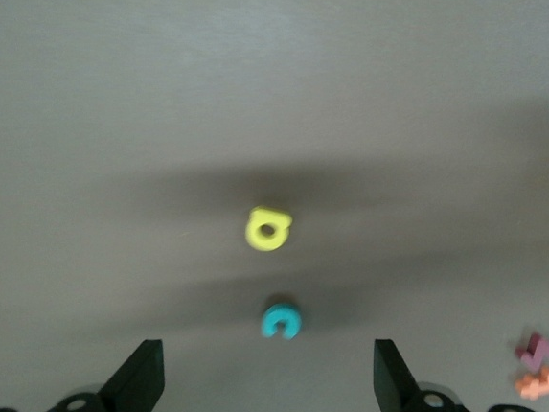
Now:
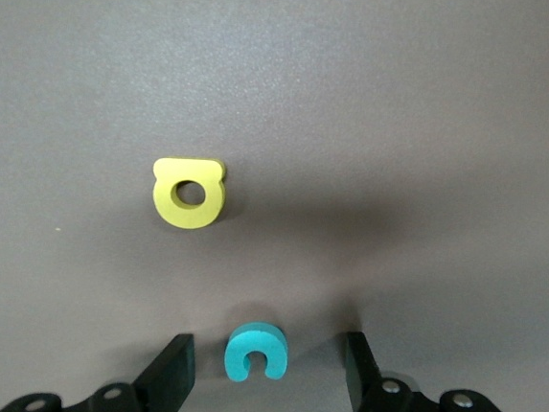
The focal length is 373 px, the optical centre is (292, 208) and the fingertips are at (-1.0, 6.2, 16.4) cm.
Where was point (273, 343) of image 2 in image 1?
[292, 319]
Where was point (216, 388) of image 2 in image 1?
[251, 340]
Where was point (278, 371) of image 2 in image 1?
[291, 334]
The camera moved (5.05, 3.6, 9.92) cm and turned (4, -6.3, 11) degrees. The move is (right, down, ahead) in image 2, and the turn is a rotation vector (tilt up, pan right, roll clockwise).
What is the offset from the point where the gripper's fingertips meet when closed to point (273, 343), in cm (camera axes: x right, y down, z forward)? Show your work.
In image 1: (292, 319)
Lens distortion: small
Without the rotation = (292, 319) rotated by (-4, 6.3, -11) degrees = (358, 343)
Parallax in x = 358 - 273 = 85 px
Pixels from centre = 358 - 292 = 66 px
Depth = (focal length · move right - pixels from centre · move ahead) / parallax = (373 · 5.05 - 66 · 9.92) / 85 = (1883.65 - 654.72) / 85 = 1228.93 / 85 = 14.5 cm
Right of the camera = (x - centre x) · depth / focal length = (273 - 292) · 14.5 / 373 = -0.7 cm
Down from the camera = (y - centre y) · depth / focal length = (343 - 208) · 14.5 / 373 = 5.2 cm
Offset = (right, down, depth) - fingertips = (-0.7, 5.2, 14.5) - (-1.0, 6.2, 16.4) = (0.3, -1.0, -1.9) cm
If I closed now, would that point be between the fingertips? maybe
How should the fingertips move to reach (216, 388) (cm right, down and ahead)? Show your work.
In image 1: (251, 340)
Lens distortion: small
Without the rotation = (251, 340) rotated by (-4, 6.3, -11) degrees = (320, 371)
Parallax in x = 320 - 216 = 104 px
Pixels from centre = 320 - 292 = 28 px
Depth = (focal length · move right - pixels from centre · move ahead) / parallax = (373 · 5.05 - 28 · 9.92) / 104 = (1883.65 - 277.76) / 104 = 1605.89 / 104 = 15.4 cm
Right of the camera = (x - centre x) · depth / focal length = (216 - 292) · 15.4 / 373 = -3.1 cm
Down from the camera = (y - centre y) · depth / focal length = (388 - 208) · 15.4 / 373 = 7.4 cm
Offset = (right, down, depth) - fingertips = (-3.1, 7.4, 15.4) - (-1.0, 6.2, 16.4) = (-2.1, 1.2, -1.0) cm
If I closed now, would that point be between the fingertips? maybe
